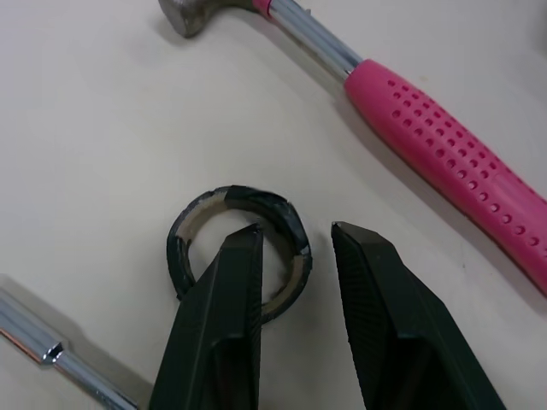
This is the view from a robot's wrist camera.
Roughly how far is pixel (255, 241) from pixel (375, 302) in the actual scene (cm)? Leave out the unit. 3.4
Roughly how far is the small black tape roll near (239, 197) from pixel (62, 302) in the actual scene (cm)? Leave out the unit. 6.7
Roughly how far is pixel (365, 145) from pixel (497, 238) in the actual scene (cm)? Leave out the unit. 5.3
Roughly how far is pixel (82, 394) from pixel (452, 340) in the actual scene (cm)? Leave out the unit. 9.9
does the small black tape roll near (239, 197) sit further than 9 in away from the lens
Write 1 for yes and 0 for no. 0
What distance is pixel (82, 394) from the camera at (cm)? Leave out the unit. 9.6
